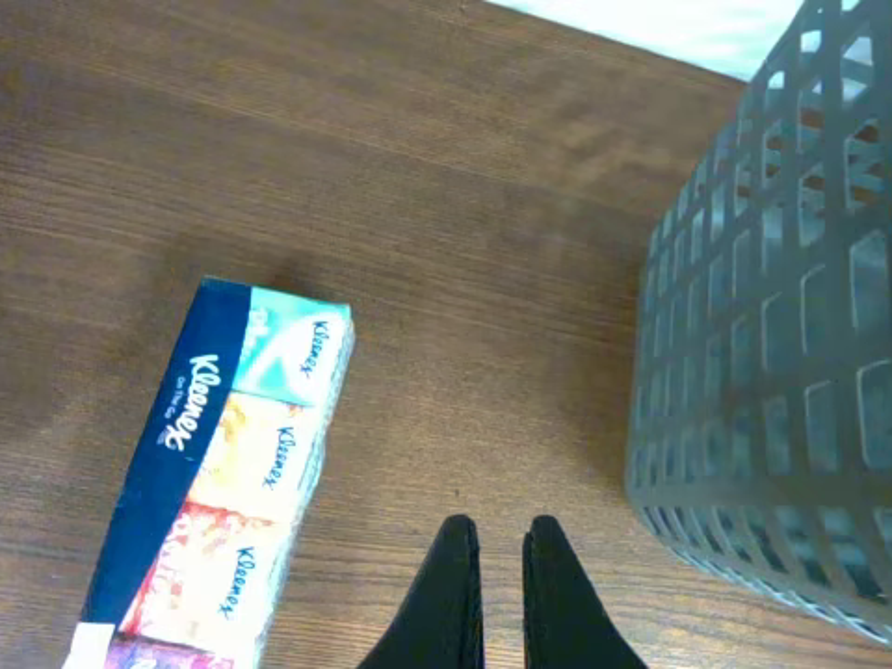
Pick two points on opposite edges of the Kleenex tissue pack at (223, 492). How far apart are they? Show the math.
Actual size ≈ 7.7 cm
Edges: (131, 463), (301, 518)
Size in pixels = √((301 − 131)² + (518 − 463)²) = 179 px
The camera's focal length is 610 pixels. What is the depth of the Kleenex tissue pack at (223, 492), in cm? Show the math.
Depth = focal length × actual size / size in pixels = 610 × 7.7 / 179 = 26.2 cm
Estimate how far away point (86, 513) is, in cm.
30.1
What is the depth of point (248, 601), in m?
0.257
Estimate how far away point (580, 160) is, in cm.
43.2
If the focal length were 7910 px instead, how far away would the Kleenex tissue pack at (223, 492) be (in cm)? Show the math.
Depth = focal length × actual size / size in pixels = 7910 × 7.7 / 179 = 340.3 cm
